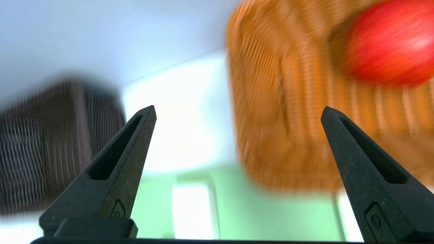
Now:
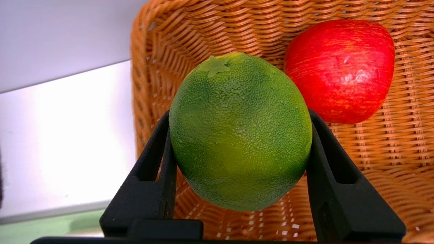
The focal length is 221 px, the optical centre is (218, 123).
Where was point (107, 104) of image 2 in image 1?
[200, 95]
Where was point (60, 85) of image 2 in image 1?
[165, 83]
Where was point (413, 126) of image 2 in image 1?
out of view
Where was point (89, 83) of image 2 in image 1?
[185, 80]
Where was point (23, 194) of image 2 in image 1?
hidden
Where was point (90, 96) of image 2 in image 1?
[187, 89]
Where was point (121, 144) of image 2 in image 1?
[212, 125]
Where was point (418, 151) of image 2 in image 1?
out of view
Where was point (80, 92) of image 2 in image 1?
[179, 87]
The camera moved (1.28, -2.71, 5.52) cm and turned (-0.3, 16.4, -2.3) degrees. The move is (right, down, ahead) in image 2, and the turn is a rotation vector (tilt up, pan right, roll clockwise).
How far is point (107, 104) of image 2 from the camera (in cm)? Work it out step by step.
In image 1: (200, 95)
Lens distortion: small
With the camera's turn undone = (200, 95) rotated by (0.3, -16.4, 2.3) degrees = (134, 90)
Shift in x = 134 - 107 = 27 px
Pixels from centre = 134 - 218 = -84 px
Depth = (focal length * move right - pixels from centre * move ahead) / shift = (221 * 1.28 - (-84) * 5.52) / 27 = (282.88 - (-463.68)) / 27 = 746.56 / 27 = 27.7 cm
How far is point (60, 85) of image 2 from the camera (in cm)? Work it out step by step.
In image 1: (165, 83)
Lens distortion: small
With the camera's turn undone = (165, 83) rotated by (0.3, -16.4, 2.3) degrees = (93, 73)
Shift in x = 93 - 60 = 33 px
Pixels from centre = 93 - 218 = -125 px
Depth = (focal length * move right - pixels from centre * move ahead) / shift = (221 * 1.28 - (-125) * 5.52) / 33 = (282.88 - (-690)) / 33 = 972.88 / 33 = 29.5 cm
